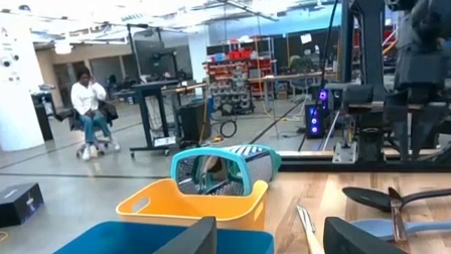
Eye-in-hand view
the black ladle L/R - right
